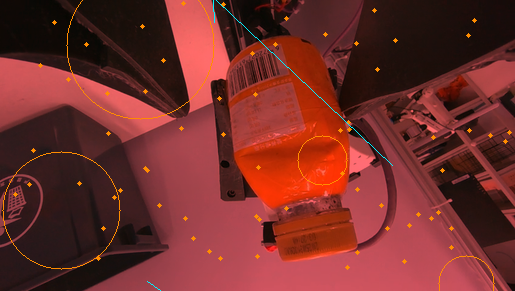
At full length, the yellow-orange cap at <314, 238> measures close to 0.038 metres.
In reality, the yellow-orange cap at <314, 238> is 0.019 metres wide.
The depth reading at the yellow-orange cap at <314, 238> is 0.120 metres.
